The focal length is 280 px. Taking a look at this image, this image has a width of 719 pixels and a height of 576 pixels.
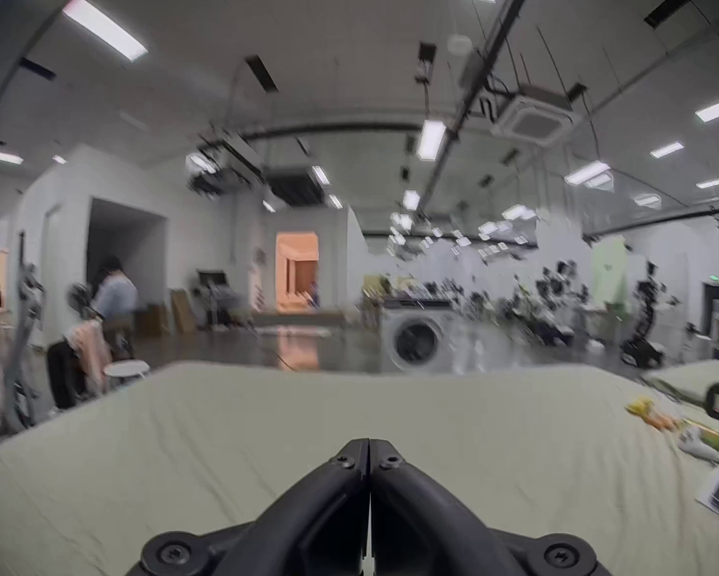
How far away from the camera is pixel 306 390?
32.87 inches

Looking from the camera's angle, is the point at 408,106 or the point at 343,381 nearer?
the point at 343,381

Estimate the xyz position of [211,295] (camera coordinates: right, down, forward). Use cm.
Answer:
(-325.4, 8.7, 555.7)

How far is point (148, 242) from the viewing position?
15.197ft

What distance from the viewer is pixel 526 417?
60.5 cm

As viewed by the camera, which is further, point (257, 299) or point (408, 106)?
point (257, 299)

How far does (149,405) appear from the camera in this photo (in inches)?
23.09

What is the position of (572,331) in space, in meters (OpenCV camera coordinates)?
(3.801, 0.668, 3.953)

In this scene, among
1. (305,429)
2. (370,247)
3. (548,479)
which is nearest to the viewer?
(548,479)

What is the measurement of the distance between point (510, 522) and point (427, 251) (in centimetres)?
820.0

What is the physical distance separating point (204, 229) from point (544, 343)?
24.424 ft

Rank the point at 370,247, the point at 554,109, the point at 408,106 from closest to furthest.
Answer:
the point at 554,109, the point at 408,106, the point at 370,247

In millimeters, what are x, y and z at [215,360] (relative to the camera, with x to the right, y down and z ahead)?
(-1854, 880, 3151)

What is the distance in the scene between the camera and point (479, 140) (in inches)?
262.43

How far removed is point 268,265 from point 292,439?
7073mm

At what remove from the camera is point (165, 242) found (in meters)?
4.620

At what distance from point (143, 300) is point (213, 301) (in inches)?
61.61

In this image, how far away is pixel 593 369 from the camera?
0.947 meters

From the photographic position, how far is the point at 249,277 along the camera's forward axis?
6.520m

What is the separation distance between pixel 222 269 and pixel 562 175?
30.509 feet

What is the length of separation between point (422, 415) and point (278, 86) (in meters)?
6.615

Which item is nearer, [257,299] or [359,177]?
[257,299]

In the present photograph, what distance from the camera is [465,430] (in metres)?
0.571
